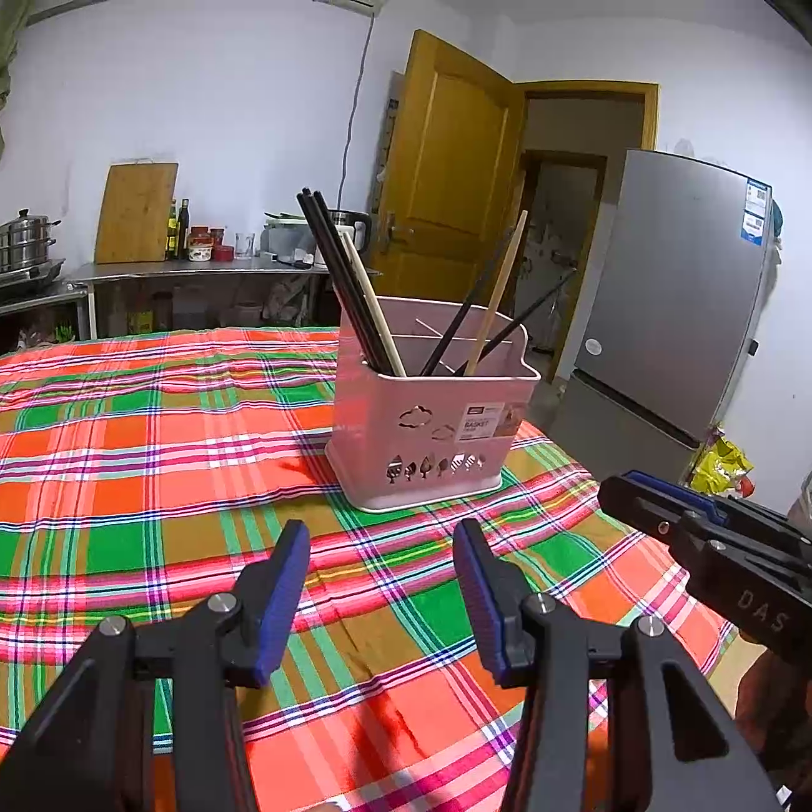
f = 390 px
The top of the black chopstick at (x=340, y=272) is 0.20 m above the table.
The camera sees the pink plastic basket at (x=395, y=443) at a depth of 0.26 m.
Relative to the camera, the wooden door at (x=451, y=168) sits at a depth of 1.47 m.
